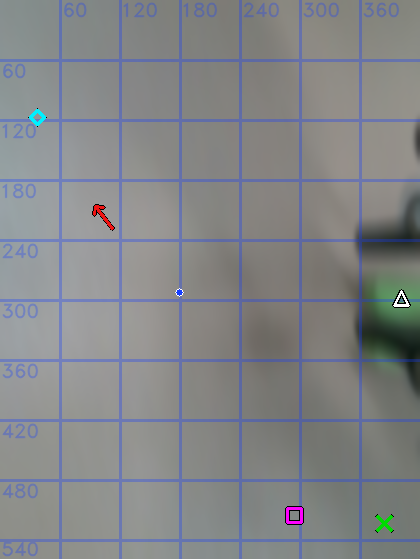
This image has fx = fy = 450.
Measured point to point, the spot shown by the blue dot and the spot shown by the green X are 5 inches apart.
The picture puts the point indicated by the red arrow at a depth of 7 inches.
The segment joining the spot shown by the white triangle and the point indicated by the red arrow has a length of 5 inches.
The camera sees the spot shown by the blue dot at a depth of 7 inches.
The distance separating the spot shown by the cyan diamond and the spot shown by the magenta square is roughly 7 inches.
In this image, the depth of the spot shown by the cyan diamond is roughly 7 inches.
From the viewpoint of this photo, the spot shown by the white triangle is 7 inches away.
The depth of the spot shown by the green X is 7 inches.
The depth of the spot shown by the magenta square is 7 inches.
